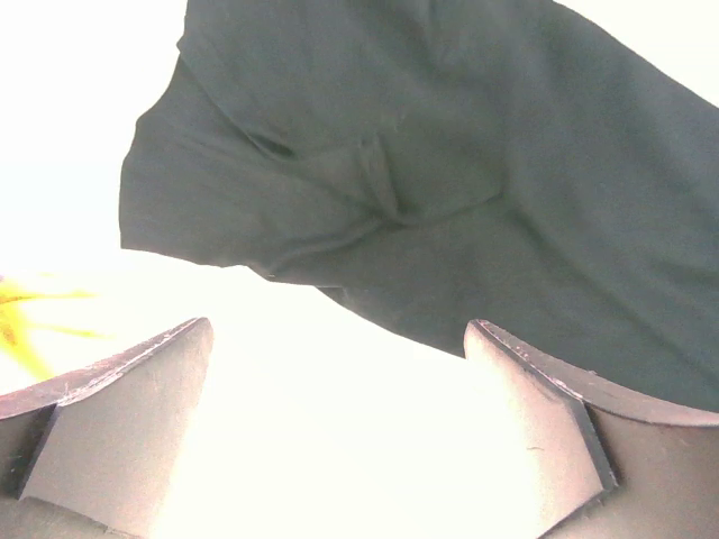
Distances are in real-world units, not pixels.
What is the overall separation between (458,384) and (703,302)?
16.9 cm

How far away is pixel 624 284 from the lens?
28.9cm

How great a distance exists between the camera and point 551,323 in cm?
29.9

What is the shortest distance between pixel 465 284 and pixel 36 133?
0.326 meters

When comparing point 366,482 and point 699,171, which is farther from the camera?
point 366,482

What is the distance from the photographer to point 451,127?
28.2 centimetres

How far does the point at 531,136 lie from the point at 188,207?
23.7 cm

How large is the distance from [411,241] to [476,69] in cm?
11.6

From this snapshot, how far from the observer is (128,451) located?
3.72 inches

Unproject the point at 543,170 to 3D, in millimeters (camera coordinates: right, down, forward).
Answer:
(121, -69, 281)

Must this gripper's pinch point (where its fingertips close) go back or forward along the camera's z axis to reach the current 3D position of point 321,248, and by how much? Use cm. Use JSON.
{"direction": "forward", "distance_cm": 15.6}

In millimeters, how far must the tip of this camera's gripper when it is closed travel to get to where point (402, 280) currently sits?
158

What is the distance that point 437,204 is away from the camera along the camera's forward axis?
0.291 m

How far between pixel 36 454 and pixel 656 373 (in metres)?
0.347

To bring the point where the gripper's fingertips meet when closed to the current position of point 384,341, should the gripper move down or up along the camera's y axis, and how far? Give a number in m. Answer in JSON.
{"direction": "down", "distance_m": 0.030}

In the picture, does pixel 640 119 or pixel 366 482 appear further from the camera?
pixel 366 482

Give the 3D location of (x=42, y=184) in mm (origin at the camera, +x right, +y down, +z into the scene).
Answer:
(-231, -68, 320)

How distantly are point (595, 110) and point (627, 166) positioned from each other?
0.041 metres

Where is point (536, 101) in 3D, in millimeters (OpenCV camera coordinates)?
(114, -110, 273)

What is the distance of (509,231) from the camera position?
11.41 inches

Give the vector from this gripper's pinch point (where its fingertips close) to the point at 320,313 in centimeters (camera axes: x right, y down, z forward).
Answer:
(-1.9, 1.0, 16.6)

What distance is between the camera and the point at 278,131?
0.294 metres

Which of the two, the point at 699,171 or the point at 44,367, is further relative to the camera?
the point at 44,367

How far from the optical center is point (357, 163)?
292mm

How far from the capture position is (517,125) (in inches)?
10.92
